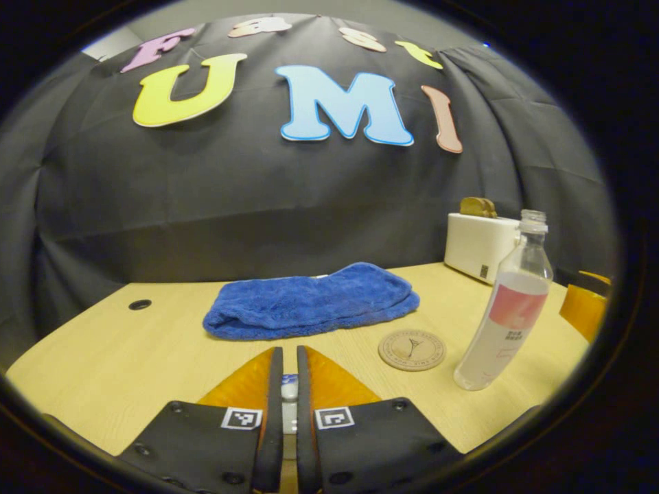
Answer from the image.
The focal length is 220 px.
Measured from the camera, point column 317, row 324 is 31.4cm away.
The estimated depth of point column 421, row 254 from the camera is 64.6cm.
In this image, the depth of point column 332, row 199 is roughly 55.0cm.
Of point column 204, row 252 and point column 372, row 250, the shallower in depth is point column 204, row 252.
